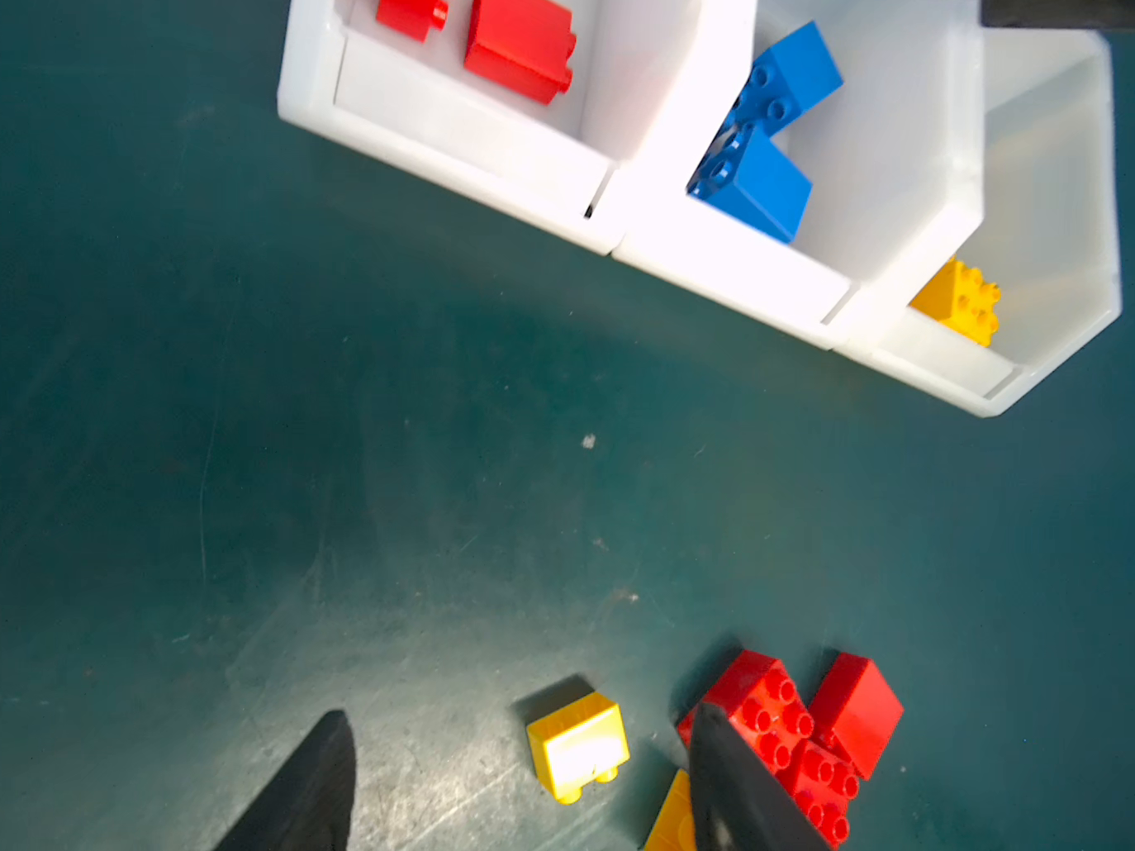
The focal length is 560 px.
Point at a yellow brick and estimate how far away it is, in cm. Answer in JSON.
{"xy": [576, 738], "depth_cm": 19.2}
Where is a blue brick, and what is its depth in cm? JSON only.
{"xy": [747, 180], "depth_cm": 22.6}
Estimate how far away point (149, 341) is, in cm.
16.9
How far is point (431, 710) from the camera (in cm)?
18.7
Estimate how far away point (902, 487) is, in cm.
29.4
